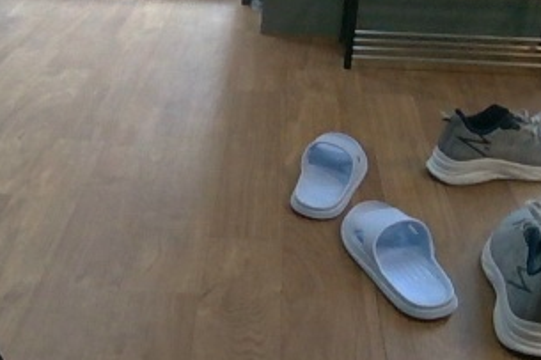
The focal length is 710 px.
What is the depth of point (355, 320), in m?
0.87
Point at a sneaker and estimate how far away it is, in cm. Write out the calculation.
Location: (493, 144)
Edges: (500, 106), (503, 177)
Size in pixels = sqrt((503 - 500)^2 + (177 - 106)^2) = 71 px
Real size ≈ 11.8 cm
Depth = focal length * real size / size in pixels = 710 * 11.8 / 71 = 118.0 cm
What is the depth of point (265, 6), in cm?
164.0
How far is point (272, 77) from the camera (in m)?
1.51
